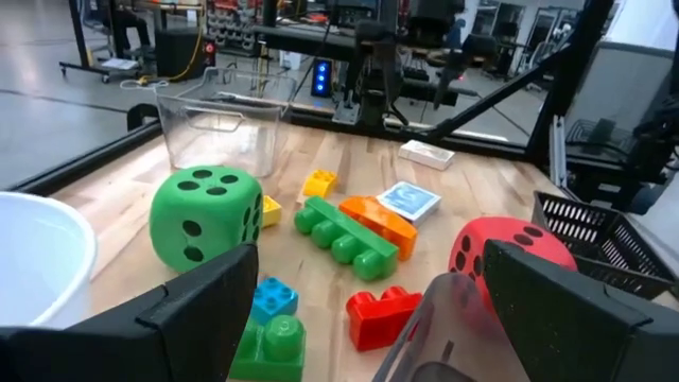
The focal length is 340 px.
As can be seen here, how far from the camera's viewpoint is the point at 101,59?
147.22 inches

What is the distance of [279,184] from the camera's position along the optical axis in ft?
1.641

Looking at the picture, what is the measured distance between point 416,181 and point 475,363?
0.347m

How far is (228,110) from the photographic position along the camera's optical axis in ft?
1.491

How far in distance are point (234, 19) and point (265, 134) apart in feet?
16.408

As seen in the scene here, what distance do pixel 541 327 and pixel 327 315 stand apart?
0.237 m

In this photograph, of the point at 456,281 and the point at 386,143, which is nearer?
the point at 456,281

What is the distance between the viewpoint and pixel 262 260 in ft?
1.147

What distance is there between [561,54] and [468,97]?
485 mm

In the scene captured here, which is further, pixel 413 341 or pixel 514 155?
pixel 514 155

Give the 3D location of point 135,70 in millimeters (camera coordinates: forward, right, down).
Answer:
(3652, -2224, -1327)

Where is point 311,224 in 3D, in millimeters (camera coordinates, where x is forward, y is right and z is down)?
(388, -35, 34)

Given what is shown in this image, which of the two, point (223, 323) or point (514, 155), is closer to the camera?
point (223, 323)

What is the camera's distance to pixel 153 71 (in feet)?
12.594

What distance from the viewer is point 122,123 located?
8.897 feet

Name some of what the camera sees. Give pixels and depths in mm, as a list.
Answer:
- red die (505, 230): 308 mm

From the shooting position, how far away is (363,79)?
691mm

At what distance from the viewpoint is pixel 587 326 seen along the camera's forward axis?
0.221ft
